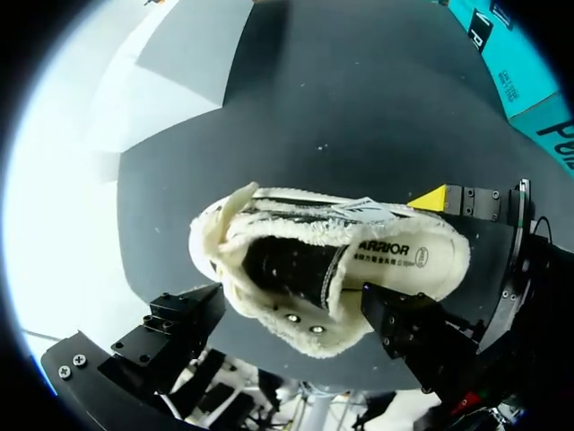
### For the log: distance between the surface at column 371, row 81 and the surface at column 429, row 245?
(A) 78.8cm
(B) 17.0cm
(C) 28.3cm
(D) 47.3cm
B

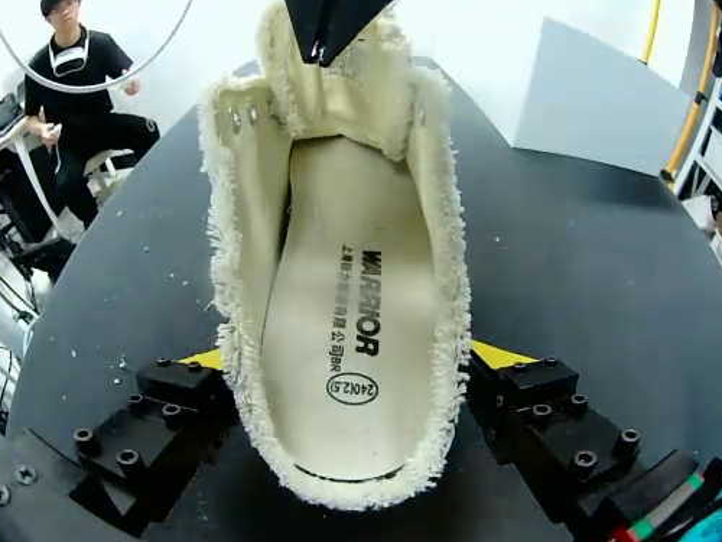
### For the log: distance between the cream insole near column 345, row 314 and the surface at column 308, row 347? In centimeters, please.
1.9cm.

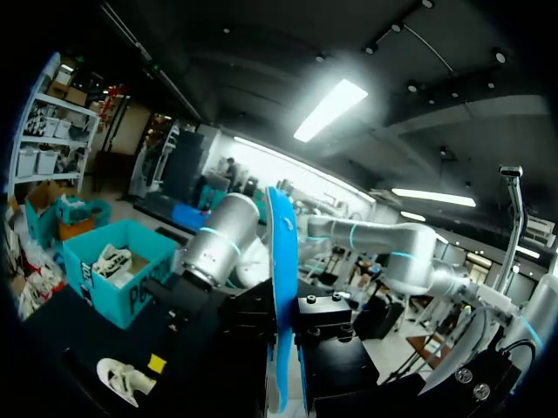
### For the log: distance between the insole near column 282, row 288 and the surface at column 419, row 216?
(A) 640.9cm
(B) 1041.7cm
A

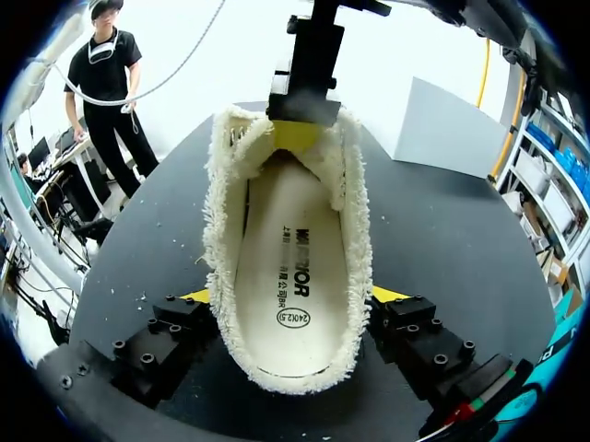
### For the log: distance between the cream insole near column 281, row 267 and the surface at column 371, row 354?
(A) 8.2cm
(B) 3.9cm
A

